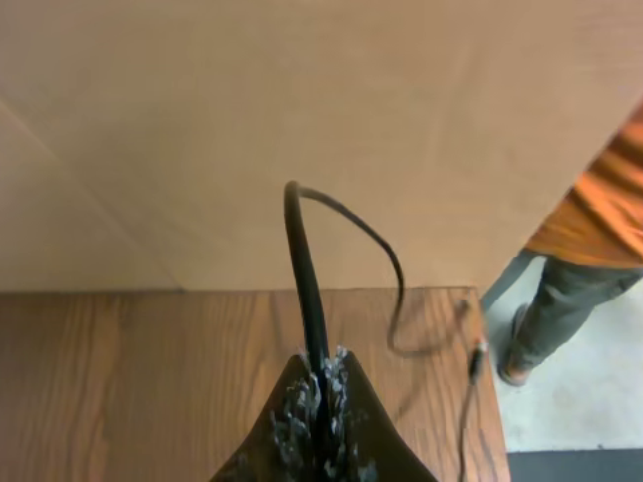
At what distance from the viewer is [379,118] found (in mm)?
290

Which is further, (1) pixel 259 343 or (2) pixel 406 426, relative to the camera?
(1) pixel 259 343

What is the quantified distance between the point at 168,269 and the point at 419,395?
1.090ft

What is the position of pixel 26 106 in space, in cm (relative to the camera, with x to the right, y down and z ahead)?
(-19.2, -8.8, 27.6)

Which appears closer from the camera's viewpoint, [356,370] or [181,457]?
[356,370]

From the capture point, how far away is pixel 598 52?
252 millimetres

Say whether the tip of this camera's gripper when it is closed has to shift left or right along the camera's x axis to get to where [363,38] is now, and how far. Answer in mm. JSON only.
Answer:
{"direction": "right", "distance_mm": 25}

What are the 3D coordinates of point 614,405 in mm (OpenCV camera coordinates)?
(845, 474, 1262)

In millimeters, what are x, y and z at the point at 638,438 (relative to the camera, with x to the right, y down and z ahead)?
(884, 551, 1220)

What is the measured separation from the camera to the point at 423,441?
19.14 inches

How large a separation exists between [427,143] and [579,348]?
131.1 cm

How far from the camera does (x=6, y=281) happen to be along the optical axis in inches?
21.84

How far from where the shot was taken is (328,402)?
7.4 centimetres

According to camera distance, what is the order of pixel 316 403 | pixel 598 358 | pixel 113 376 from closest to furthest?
pixel 316 403 → pixel 113 376 → pixel 598 358

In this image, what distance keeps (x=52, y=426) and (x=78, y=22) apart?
48.2 cm

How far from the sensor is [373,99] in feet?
0.90

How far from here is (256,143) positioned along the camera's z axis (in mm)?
311

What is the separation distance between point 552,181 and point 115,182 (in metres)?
0.36

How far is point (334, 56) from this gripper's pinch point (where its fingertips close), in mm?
205

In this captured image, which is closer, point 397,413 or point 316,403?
point 316,403

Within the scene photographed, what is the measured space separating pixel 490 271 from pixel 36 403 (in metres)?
0.57

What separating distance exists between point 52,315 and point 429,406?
1.635 feet

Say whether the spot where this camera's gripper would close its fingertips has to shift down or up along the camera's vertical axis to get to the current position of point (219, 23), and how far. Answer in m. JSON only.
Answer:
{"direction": "up", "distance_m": 0.149}

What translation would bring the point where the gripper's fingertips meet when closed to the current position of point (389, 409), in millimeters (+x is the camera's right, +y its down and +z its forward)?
(80, 160, 408)

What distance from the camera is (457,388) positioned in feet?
1.67

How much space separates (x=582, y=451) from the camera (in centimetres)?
120.8

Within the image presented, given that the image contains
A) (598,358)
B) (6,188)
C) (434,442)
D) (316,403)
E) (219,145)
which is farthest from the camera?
(598,358)
